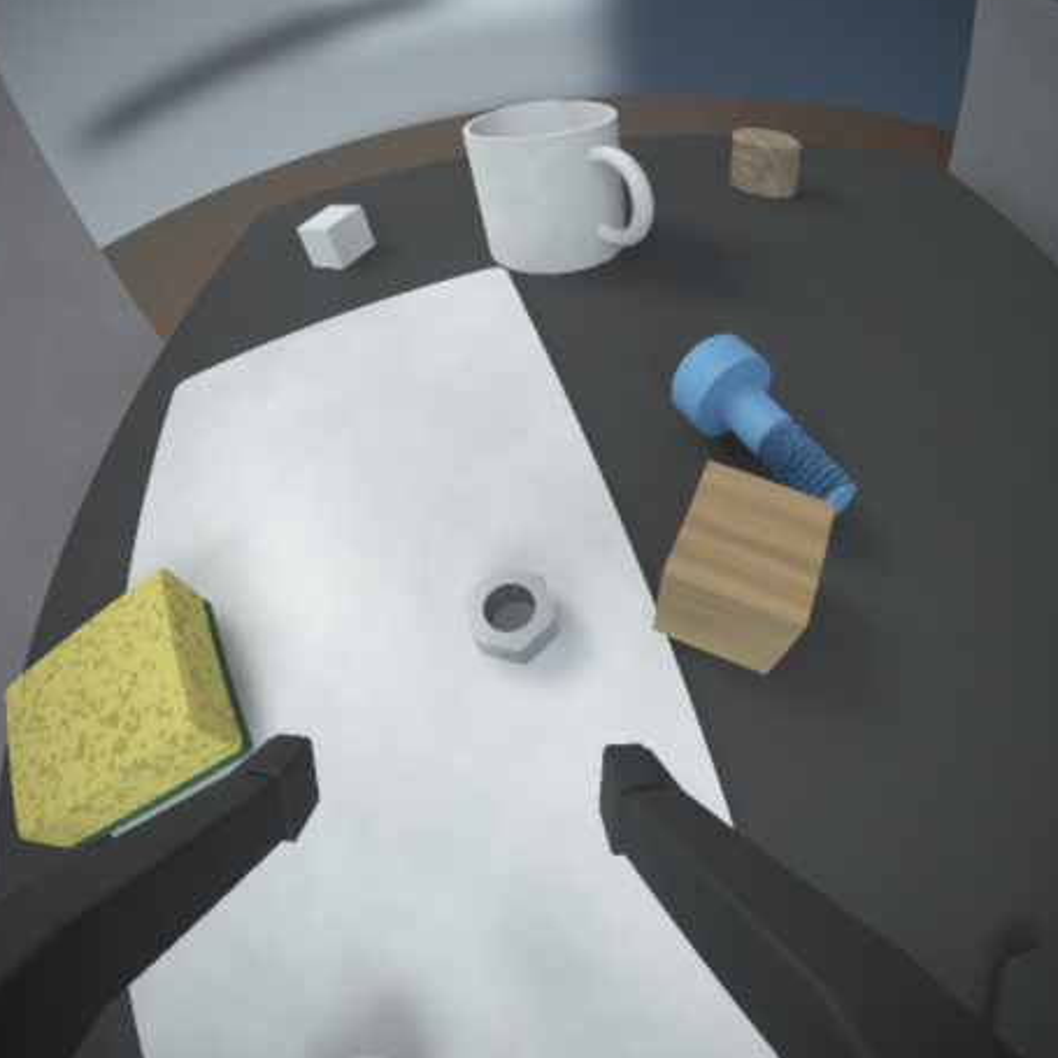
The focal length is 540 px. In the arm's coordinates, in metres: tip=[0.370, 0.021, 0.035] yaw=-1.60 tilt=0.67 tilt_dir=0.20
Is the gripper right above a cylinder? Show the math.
Cylinder: pixel (766, 161)
Where the gripper would land, going straight down: (499, 797)
Offset right in the image ≈ 0.191 m
Offset up in the image ≈ 0.368 m
Image right, in the arm's axes = (cos(yaw), sin(yaw)) = (cos(-1.60), sin(-1.60)) = (-0.029, -1.000)
Image up, in the arm's axes = (-sin(yaw), cos(yaw)) = (1.000, -0.029)
Move = offset right · image right + offset up · image up = 0.191 · (-0.029, -1.000) + 0.368 · (1.000, -0.029) = (0.362, -0.202) m
Target = tip + move = (0.370, 0.021) + (0.362, -0.202) = (0.732, -0.181) m
Length of the move = √(0.362² + (-0.202)²) = 0.415 m
Lined up (within 0.02 m)? 0.415 ≥ 0.02, so no
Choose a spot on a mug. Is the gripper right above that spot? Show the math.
Mug: pixel (556, 184)
Where the gripper would land, going straight down: (499, 797)
Offset right in the image ≈ 0.036 m
Offset up in the image ≈ 0.266 m
Image right, in the arm's axes = (cos(yaw), sin(yaw)) = (cos(-1.60), sin(-1.60)) = (-0.029, -1.000)
Image up, in the arm's axes = (-sin(yaw), cos(yaw)) = (1.000, -0.029)
Move = offset right · image right + offset up · image up = 0.036 · (-0.029, -1.000) + 0.266 · (1.000, -0.029) = (0.265, -0.044) m
Target = tip + move = (0.370, 0.021) + (0.265, -0.044) = (0.635, -0.023) m
Length of the move = √(0.265² + (-0.044)²) = 0.269 m
Lined up (within 0.02 m)? 0.269 ≥ 0.02, so no
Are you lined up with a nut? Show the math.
Nut: pixel (501, 596)
Where the gripper would land, going straight down: (499, 797)
Offset right in the image ≈ 0.001 m
Offset up in the image ≈ 0.063 m
Image right, in the arm's axes = (cos(yaw), sin(yaw)) = (cos(-1.60), sin(-1.60)) = (-0.029, -1.000)
Image up, in the arm's axes = (-sin(yaw), cos(yaw)) = (1.000, -0.029)
Move = offset right · image right + offset up · image up = 0.001 · (-0.029, -1.000) + 0.063 · (1.000, -0.029) = (0.063, -0.003) m
Target = tip + move = (0.370, 0.021) + (0.063, -0.003) = (0.433, 0.018) m
Length of the move = √(0.063² + (-0.003)²) = 0.063 m
Lined up (within 0.02 m)? 0.063 ≥ 0.02, so no
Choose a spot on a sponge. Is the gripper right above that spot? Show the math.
Sponge: pixel (122, 717)
Where the gripper would land, going straight down: (499, 797)
Offset right in the image ≈ -0.122 m
Offset up in the image ≈ 0.011 m
Image right, in the arm's axes = (cos(yaw), sin(yaw)) = (cos(-1.60), sin(-1.60)) = (-0.029, -1.000)
Image up, in the arm's axes = (-sin(yaw), cos(yaw)) = (1.000, -0.029)
Move = offset right · image right + offset up · image up = -0.122 · (-0.029, -1.000) + 0.011 · (1.000, -0.029) = (0.015, 0.122) m
Target = tip + move = (0.370, 0.021) + (0.015, 0.122) = (0.385, 0.143) m
Length of the move = √(0.015² + 0.122²) = 0.123 m
Lined up (within 0.02 m)? 0.123 ≥ 0.02, so no
